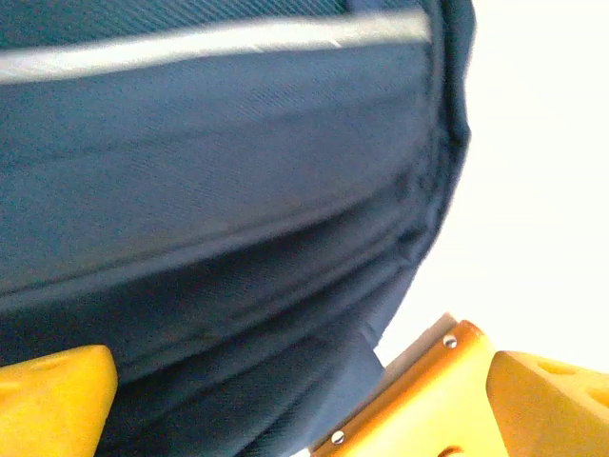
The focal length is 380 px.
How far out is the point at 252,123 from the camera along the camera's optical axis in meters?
0.134

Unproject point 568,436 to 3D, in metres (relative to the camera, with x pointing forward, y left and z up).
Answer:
(0.068, -0.050, -0.037)

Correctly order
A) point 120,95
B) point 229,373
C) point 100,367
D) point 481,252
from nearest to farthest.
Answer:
point 100,367, point 120,95, point 229,373, point 481,252

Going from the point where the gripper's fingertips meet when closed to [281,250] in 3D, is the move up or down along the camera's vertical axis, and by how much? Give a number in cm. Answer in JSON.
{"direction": "up", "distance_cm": 2.6}

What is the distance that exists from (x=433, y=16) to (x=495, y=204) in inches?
4.19

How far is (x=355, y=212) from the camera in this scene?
170mm

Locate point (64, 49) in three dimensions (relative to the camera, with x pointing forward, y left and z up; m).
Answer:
(0.103, 0.065, 0.050)

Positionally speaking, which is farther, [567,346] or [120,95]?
[567,346]

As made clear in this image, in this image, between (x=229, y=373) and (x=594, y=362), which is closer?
(x=229, y=373)

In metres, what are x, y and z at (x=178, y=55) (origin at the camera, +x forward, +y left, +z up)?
(0.116, 0.037, 0.055)

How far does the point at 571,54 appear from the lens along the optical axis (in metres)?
0.233

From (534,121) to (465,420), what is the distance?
0.175m

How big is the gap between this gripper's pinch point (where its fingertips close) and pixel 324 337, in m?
0.073

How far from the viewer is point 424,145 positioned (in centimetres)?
19.0

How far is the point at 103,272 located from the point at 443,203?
0.166 metres

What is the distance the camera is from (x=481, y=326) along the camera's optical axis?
0.690 feet

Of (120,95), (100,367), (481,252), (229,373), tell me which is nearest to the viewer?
(100,367)

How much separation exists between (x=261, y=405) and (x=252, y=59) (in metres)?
0.127

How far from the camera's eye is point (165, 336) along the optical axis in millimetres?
138

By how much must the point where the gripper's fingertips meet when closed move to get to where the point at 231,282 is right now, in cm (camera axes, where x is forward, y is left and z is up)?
(5.3, 2.7, 1.4)

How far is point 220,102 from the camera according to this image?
125mm

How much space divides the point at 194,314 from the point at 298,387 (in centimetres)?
5.1

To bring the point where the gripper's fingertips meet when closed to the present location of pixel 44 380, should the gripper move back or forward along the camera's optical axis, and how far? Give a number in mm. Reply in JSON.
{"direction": "back", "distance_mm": 21}

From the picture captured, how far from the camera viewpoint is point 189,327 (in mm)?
142

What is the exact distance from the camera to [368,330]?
0.176 metres

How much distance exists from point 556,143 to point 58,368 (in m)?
0.272

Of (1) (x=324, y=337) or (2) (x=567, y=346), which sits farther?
(2) (x=567, y=346)
